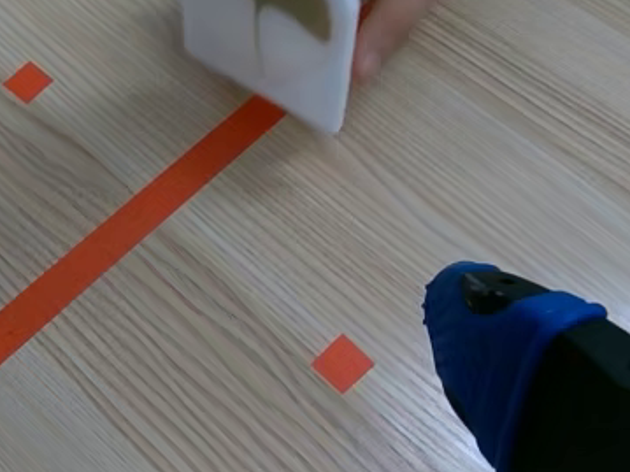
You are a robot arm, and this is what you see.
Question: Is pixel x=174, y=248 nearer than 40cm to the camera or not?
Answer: Yes.

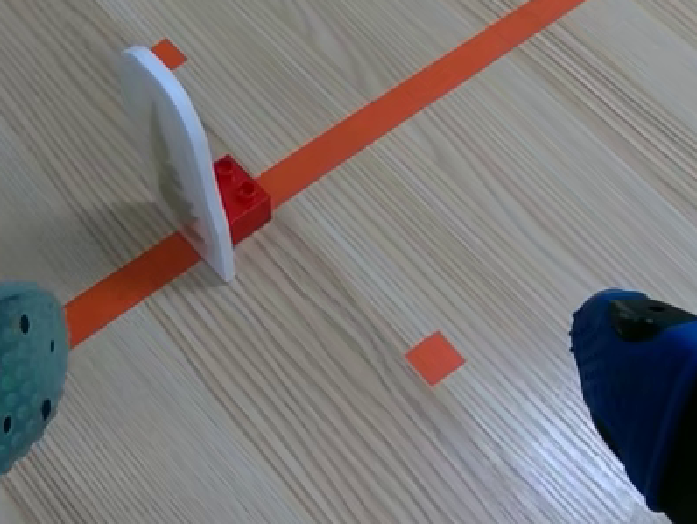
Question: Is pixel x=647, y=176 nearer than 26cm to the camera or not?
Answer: No.

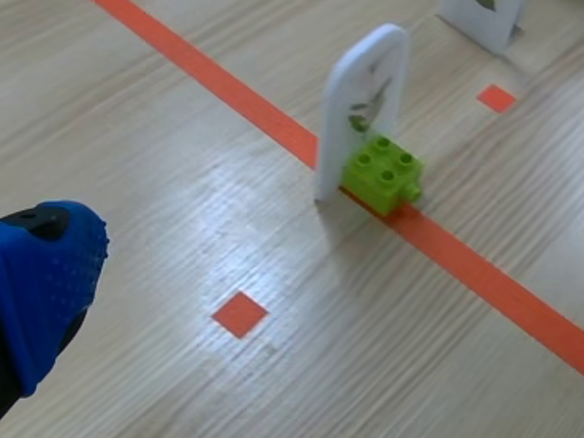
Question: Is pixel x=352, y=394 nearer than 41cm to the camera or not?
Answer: Yes.

